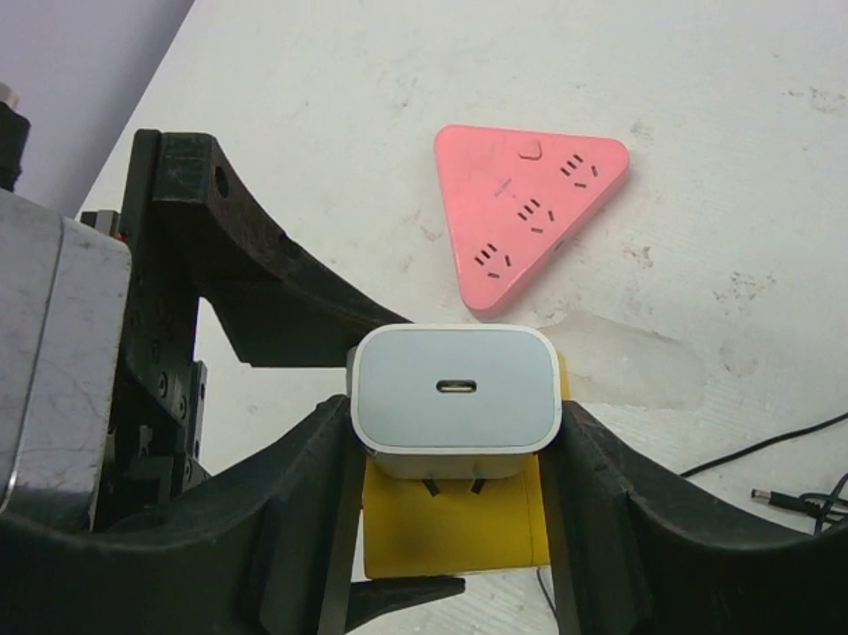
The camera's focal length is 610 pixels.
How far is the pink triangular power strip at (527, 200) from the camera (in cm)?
41.7
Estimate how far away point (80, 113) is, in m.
0.587
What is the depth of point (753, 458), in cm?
36.1
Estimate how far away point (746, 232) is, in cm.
39.7
